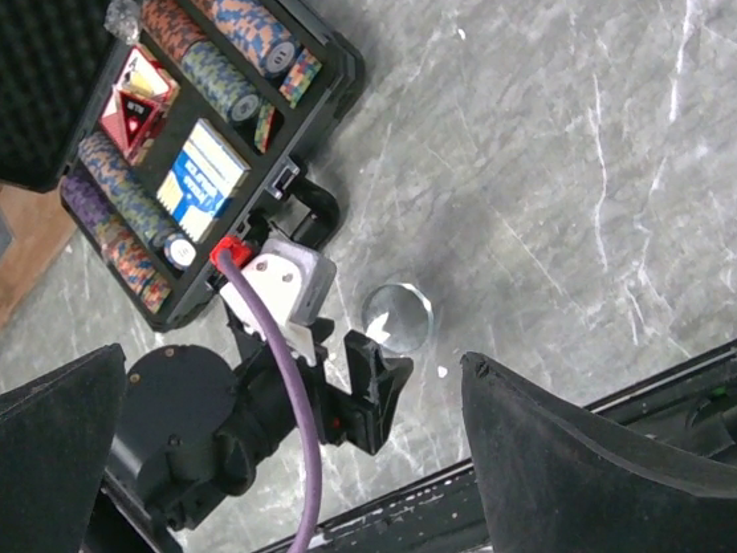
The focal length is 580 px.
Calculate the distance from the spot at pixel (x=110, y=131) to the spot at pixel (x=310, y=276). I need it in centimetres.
Around 33.9 cm
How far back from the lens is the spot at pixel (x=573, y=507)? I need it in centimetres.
Around 8.7 cm
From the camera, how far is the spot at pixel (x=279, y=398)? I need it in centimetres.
Around 34.4 cm
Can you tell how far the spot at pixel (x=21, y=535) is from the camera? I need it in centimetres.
Around 9.1 cm
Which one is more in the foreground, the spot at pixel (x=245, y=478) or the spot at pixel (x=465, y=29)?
The spot at pixel (x=245, y=478)
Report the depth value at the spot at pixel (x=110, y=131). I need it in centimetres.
Around 54.1 cm
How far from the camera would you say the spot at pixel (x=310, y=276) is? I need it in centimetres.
Around 32.5 cm
